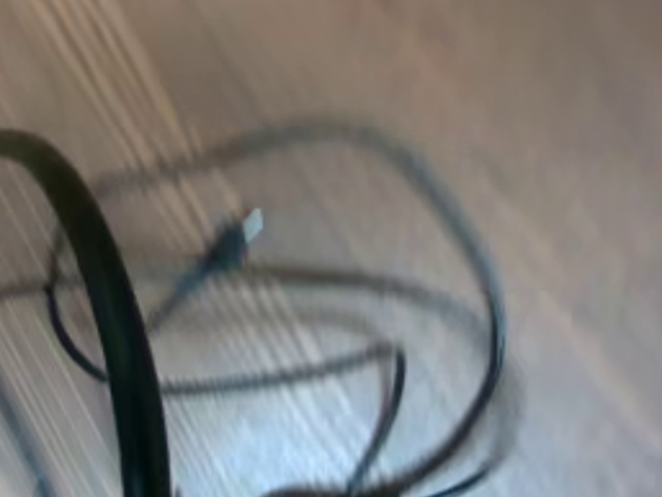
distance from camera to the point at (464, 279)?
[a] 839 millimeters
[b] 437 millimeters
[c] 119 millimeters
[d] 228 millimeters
b
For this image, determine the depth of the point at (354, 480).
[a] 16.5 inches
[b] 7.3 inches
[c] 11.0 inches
a
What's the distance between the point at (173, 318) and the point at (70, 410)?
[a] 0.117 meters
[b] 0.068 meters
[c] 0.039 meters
b
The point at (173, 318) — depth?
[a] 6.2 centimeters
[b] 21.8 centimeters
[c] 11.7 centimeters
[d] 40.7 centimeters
d
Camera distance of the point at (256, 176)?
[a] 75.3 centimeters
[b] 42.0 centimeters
b
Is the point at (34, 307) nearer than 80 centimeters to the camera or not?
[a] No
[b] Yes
b
